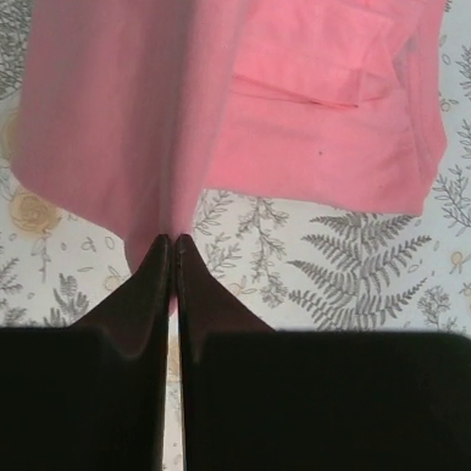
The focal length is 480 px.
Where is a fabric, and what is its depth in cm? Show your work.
Position in the image: (306, 104)
Edge pixels: (25, 75), (437, 75)
Size in pixels = 437 - 25 = 412 px
Physical size: about 25.3 cm
Distance = focal length * physical size / size in pixels = 480 * 25.3 / 412 = 29.5 cm
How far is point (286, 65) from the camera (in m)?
0.278
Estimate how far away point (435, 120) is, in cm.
30.9
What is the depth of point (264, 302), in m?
0.311
